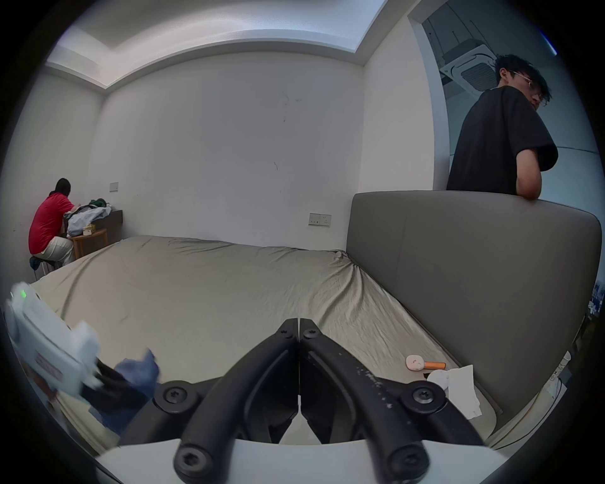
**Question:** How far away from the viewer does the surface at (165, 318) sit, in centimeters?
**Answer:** 44.3 centimeters

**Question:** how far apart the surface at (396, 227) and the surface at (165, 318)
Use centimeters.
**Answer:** 99.8 centimeters

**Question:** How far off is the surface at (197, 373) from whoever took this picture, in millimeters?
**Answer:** 297 millimeters

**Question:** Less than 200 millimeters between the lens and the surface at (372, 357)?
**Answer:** No

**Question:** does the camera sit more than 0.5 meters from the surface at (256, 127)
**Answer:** Yes

